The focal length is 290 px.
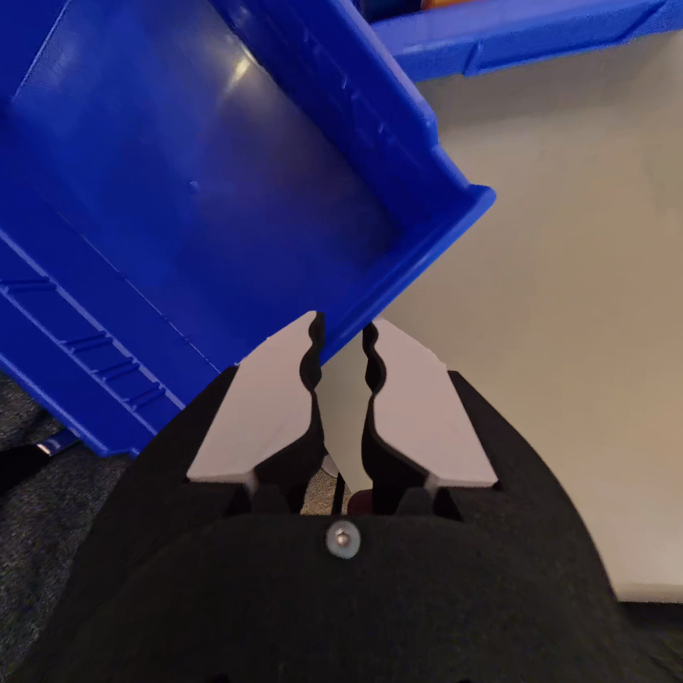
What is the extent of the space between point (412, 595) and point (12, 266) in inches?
9.81

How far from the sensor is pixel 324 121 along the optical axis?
16.0 cm

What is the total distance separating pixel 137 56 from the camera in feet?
0.565

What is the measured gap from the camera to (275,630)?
40 millimetres

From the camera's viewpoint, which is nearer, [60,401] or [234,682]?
[234,682]

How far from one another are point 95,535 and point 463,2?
0.216m

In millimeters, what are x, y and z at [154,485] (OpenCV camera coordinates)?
(-39, 30, 60)

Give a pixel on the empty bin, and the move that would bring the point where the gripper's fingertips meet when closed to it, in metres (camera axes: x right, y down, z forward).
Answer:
(425,258), offset (0.032, -0.022, -0.030)

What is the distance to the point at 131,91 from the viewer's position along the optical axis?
0.178m

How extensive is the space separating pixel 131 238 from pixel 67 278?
47 mm

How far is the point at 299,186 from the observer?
186 mm

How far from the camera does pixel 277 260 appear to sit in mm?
201

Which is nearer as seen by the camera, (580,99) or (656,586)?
(580,99)

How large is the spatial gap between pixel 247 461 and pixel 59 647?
0.114 feet

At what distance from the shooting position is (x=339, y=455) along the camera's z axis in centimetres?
25.1

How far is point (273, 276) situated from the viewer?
205 millimetres

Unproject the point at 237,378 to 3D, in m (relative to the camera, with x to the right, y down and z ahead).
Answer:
(-0.032, 0.011, 0.088)

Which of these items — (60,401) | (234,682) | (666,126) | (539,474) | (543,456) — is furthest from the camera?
(543,456)
